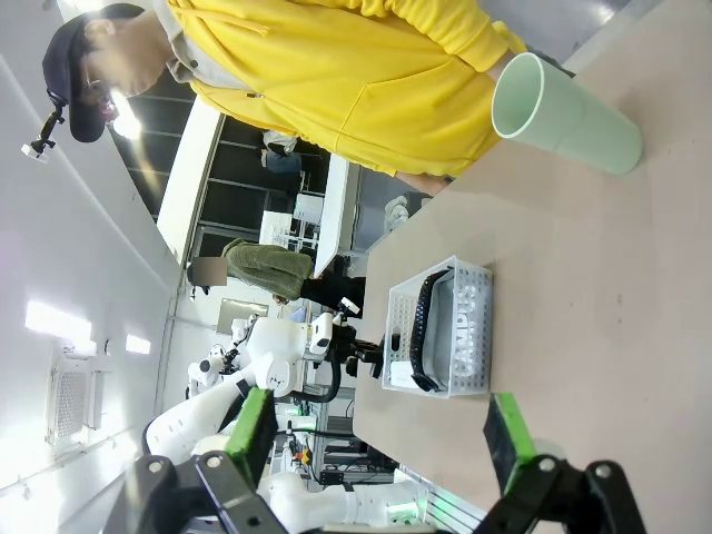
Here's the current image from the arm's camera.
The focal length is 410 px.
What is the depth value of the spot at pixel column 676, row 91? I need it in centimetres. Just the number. 24.6
